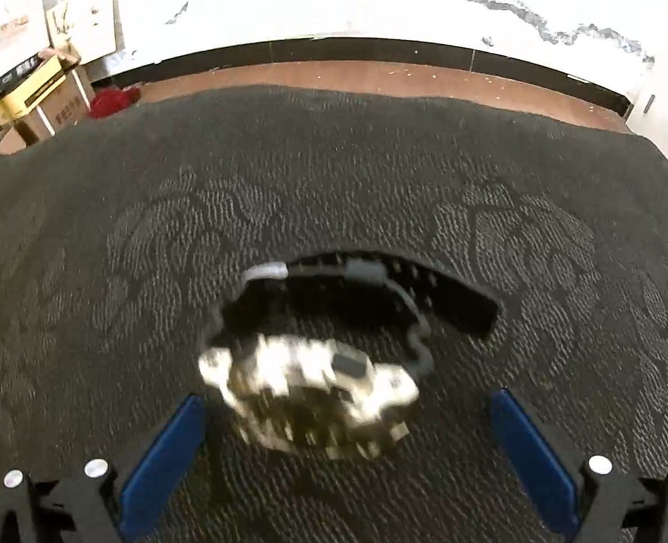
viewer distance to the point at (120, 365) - 11.4 centimetres
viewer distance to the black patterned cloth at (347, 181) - 16.0 centimetres
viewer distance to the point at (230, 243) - 14.3 centimetres
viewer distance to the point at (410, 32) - 105.8 centimetres
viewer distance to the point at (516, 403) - 8.8 centimetres
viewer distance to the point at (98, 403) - 10.6 centimetres
